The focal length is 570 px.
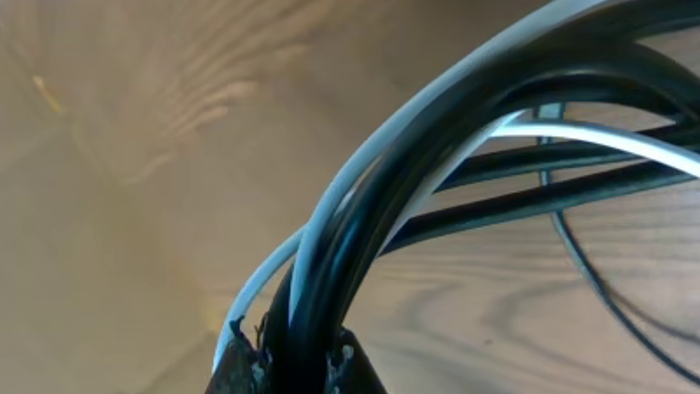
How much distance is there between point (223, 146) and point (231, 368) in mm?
436

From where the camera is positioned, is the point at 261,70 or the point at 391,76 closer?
the point at 391,76

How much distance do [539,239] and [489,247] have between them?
0.122 ft

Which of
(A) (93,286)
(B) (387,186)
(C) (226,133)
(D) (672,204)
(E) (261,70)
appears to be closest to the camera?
(B) (387,186)

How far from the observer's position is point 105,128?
2.318ft

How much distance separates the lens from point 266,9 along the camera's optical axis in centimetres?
34.2

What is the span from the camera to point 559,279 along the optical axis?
321mm

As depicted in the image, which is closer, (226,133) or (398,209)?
(398,209)

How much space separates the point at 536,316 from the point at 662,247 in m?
0.102

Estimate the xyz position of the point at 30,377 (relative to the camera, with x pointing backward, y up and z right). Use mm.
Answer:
(-736, -248, -437)

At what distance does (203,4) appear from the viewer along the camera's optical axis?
1.261 feet

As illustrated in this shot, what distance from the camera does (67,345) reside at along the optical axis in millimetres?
766

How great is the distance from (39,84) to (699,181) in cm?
82.3

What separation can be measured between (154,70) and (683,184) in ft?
1.375

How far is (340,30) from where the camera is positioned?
313 mm

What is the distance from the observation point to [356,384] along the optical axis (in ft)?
0.240

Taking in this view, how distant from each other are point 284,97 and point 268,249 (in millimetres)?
222

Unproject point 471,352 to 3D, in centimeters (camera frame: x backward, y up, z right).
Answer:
(-42.6, -11.1, 8.5)

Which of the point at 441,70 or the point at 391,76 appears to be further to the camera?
the point at 391,76

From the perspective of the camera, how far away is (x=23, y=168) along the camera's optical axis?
2.499 feet

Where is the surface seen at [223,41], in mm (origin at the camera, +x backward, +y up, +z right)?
(-397, 112, -92)

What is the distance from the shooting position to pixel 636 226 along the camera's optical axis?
10.54 inches

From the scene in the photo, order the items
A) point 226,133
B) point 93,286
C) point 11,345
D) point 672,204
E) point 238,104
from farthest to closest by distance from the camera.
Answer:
1. point 93,286
2. point 11,345
3. point 226,133
4. point 238,104
5. point 672,204
